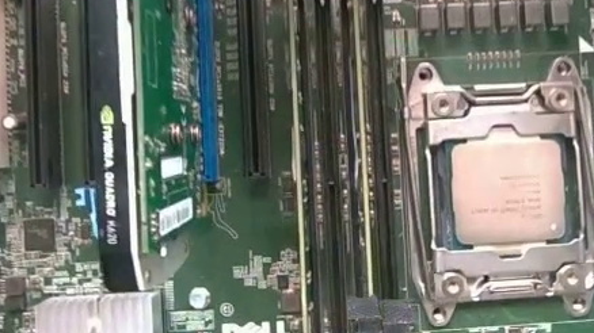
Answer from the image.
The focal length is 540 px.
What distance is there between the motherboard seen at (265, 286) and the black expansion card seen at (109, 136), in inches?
Somewhere around 3.8 inches.

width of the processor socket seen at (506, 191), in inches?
1.7 inches wide.

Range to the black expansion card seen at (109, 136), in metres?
It's roughly 0.142 metres from the lens.

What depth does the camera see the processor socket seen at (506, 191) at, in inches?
8.1 inches.

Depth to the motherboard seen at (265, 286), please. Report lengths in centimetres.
Its depth is about 21.0 centimetres.

